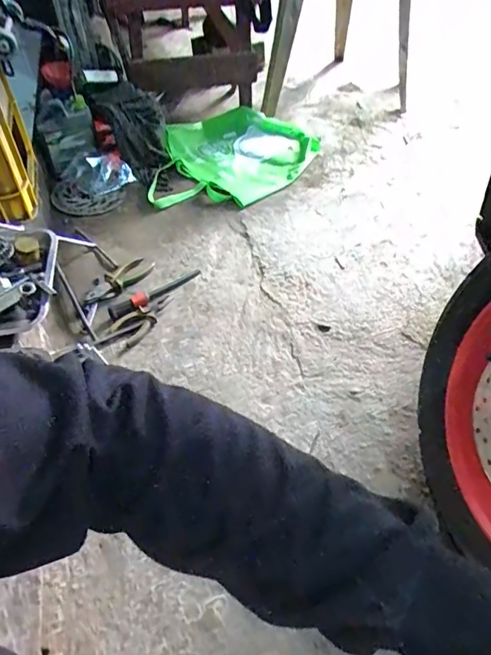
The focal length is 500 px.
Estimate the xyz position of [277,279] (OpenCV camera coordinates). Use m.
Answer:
(0.069, -0.105, 1.087)

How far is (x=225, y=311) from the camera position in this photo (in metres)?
1.02

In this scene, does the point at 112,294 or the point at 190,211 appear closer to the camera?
the point at 112,294

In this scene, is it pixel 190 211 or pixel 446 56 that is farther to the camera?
pixel 446 56

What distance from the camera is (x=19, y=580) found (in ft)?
2.02

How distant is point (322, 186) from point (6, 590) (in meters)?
1.13

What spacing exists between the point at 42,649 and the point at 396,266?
3.134 feet

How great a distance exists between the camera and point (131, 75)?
139.3 centimetres

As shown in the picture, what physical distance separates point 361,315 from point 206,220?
450 mm

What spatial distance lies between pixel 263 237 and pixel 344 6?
1.08 m

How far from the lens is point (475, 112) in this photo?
1.43 m

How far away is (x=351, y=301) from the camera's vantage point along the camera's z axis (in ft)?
3.41

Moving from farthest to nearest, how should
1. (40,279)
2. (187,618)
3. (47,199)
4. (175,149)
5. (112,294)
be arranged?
(175,149), (47,199), (112,294), (40,279), (187,618)

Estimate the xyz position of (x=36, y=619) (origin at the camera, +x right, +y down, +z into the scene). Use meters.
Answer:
(-0.266, 0.373, 0.633)

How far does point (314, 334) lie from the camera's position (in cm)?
98.2

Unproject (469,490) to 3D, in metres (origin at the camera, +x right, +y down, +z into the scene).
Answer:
(0.296, 0.215, 0.655)

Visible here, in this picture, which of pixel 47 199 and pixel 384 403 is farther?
pixel 47 199

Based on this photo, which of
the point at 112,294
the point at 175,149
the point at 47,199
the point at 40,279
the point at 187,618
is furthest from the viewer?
the point at 175,149

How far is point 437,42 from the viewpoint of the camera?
1.45 meters

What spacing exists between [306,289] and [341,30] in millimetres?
1219

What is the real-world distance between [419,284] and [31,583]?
0.90 m

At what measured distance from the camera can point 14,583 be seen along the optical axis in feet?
1.99

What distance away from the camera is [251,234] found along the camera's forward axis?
118.7 cm
